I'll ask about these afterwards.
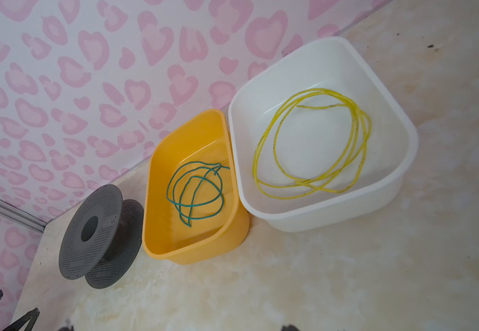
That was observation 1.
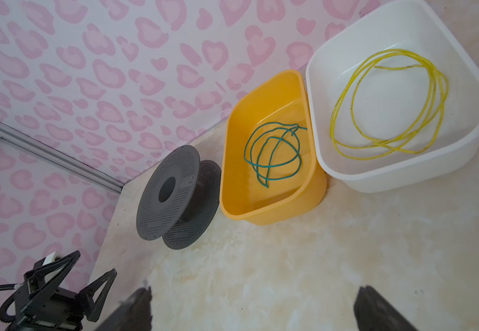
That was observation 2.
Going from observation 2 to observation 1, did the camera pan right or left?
Right
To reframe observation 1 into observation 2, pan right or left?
Left
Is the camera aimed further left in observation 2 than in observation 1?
Yes
